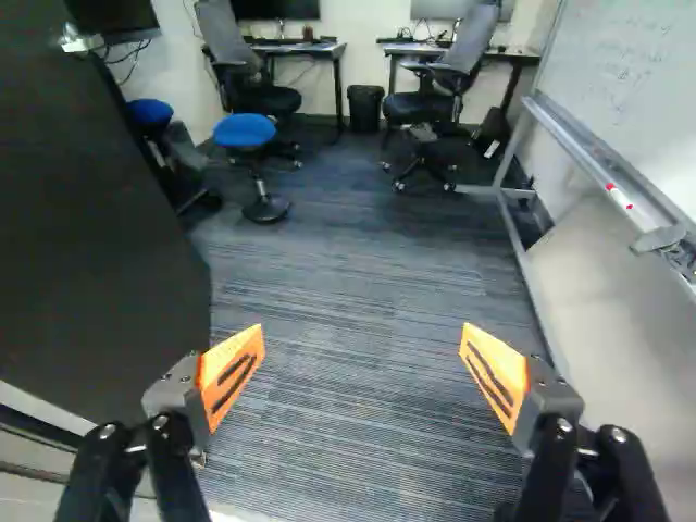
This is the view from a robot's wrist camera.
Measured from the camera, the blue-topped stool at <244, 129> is 1.4 meters away.
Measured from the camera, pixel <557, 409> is 0.1 meters away.
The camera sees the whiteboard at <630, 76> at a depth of 0.8 meters.
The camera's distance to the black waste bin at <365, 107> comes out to 2.7 meters.
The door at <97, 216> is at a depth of 0.6 meters.
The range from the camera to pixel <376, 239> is 1.6 meters.
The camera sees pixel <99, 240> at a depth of 0.6 meters.
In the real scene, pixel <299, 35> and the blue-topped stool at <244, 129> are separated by 1.9 meters, point to point.
